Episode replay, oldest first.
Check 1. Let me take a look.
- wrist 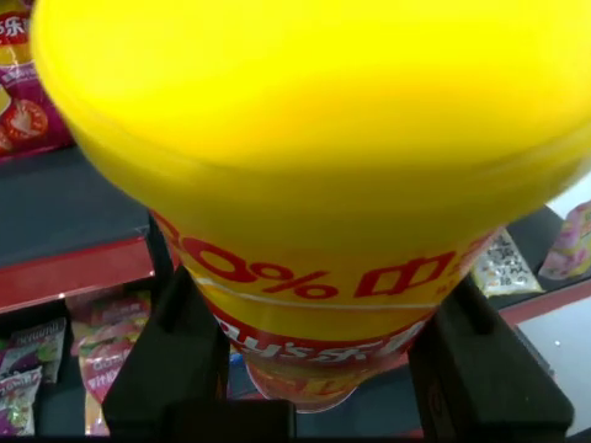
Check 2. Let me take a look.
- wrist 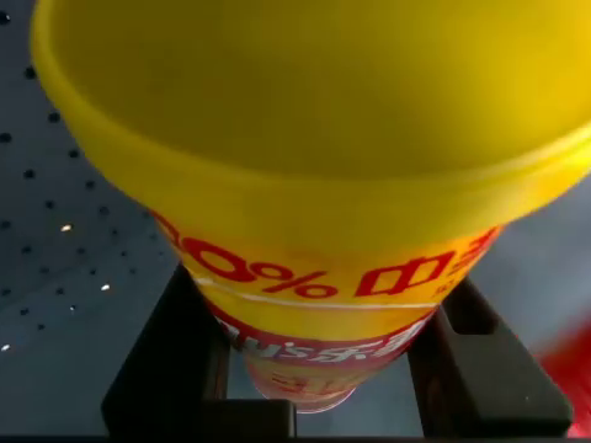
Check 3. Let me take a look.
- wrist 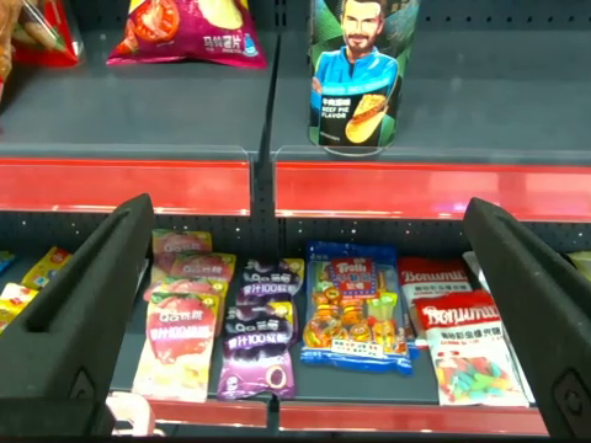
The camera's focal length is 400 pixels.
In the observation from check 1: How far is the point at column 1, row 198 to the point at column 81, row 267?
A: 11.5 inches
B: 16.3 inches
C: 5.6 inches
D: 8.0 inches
C
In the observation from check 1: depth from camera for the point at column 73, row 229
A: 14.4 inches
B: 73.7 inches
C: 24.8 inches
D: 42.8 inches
A
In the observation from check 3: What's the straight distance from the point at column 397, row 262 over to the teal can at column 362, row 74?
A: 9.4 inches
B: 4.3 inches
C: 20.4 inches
C
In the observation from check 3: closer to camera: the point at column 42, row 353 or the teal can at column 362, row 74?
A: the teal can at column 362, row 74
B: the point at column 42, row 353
B
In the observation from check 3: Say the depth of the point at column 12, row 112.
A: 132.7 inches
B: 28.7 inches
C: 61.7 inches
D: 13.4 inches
D
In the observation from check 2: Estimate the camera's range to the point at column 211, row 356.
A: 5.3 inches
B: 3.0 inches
B
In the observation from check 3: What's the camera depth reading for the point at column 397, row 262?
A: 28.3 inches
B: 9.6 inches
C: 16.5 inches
A
